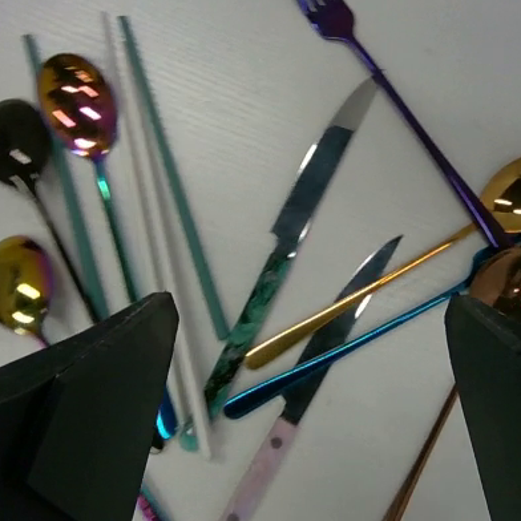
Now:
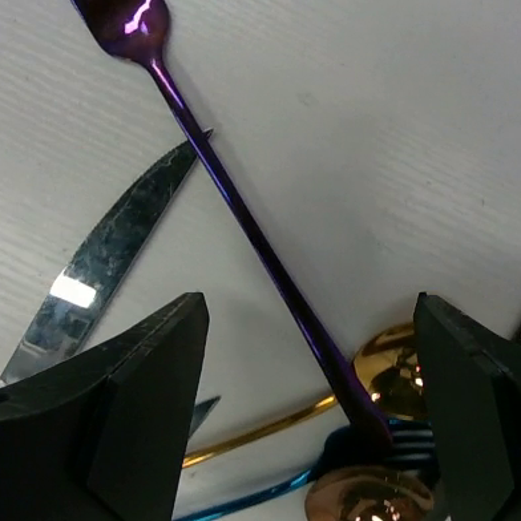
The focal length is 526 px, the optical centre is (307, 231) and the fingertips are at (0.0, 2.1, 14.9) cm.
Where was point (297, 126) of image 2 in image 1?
[427, 63]
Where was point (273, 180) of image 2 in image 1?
[419, 92]
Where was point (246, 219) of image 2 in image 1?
[408, 114]
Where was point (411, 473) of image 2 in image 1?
out of view
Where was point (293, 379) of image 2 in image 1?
[446, 217]
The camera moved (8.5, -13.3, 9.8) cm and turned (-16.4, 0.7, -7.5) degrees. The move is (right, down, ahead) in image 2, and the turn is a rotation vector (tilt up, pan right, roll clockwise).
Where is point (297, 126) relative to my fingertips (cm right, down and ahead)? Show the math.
Same point in image 1: (427, 63)
Lens distortion: small
Corrected for the turn = (427, 63) rotated by (16.4, -0.7, 7.5) degrees = (472, -103)
Shift in y = -103 - 126 = -229 px
Pixels from centre = -103 - 231 = -334 px
Depth = (focal length × move down - pixels from centre × move ahead) / shift = (526 × (-13.3) - (-334) × 9.8) / (-229) = (-6995.8 - (-3273.2)) / (-229) = -3722.6 / (-229) = 16.3 cm
Right of the camera = (x - centre x) × depth / focal length = (297 - 307) × 16.3 / 526 = -0.3 cm
Down from the camera = (y - centre y) × depth / focal length = (126 - 231) × 16.3 / 526 = -3.3 cm
From the fingertips = (right, down, depth) - fingertips = (-0.3, -3.3, 16.3) - (0.0, 2.1, 14.9) = (-0.3, -5.4, 1.4) cm
Between the fingers? no
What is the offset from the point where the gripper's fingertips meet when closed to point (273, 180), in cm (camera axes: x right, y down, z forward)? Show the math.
Same point in image 1: (419, 92)
Lens distortion: small
Corrected for the turn = (419, 92) rotated by (16.4, -0.7, 7.5) degrees = (456, -68)
Shift in y = -68 - 180 = -248 px
Pixels from centre = -68 - 231 = -299 px
Depth = (focal length × move down - pixels from centre × move ahead) / shift = (526 × (-13.3) - (-299) × 9.8) / (-248) = (-6995.8 - (-2930.2)) / (-248) = -4065.6 / (-248) = 16.4 cm
Right of the camera = (x - centre x) × depth / focal length = (273 - 307) × 16.4 / 526 = -1.1 cm
Down from the camera = (y - centre y) × depth / focal length = (180 - 231) × 16.4 / 526 = -1.6 cm
From the fingertips = (right, down, depth) - fingertips = (-1.1, -1.6, 16.4) - (0.0, 2.1, 14.9) = (-1.1, -3.7, 1.5) cm
Between the fingers? no
